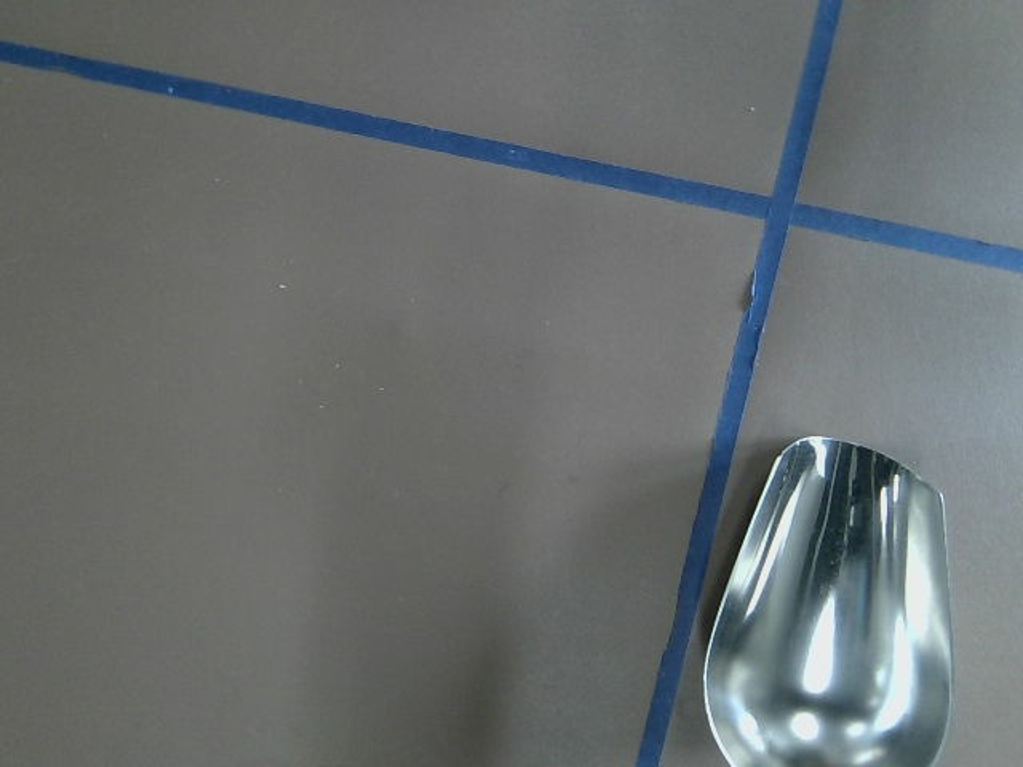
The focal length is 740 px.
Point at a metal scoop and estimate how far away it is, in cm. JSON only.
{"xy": [831, 625], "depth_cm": 31.6}
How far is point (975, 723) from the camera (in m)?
0.328
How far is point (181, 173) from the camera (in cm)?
34.7
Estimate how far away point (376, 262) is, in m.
0.342
